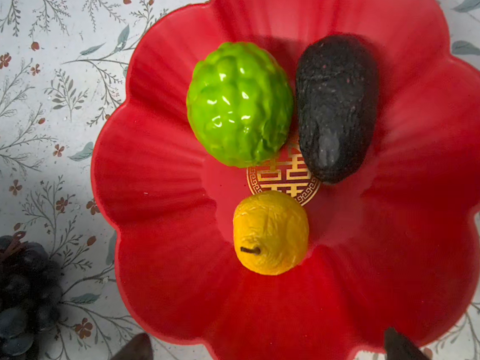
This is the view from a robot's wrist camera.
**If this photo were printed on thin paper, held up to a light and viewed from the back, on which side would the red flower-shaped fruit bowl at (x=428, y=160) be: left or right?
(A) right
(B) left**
(B)

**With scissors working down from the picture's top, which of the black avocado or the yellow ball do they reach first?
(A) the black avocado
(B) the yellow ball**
(A)

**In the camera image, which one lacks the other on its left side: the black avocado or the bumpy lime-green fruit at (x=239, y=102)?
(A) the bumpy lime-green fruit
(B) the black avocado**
(A)

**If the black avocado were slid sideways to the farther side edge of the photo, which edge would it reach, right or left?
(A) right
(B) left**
(B)

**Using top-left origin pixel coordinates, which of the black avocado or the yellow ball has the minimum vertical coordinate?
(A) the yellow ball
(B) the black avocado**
(B)

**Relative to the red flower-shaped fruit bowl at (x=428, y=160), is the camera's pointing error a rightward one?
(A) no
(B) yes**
(A)

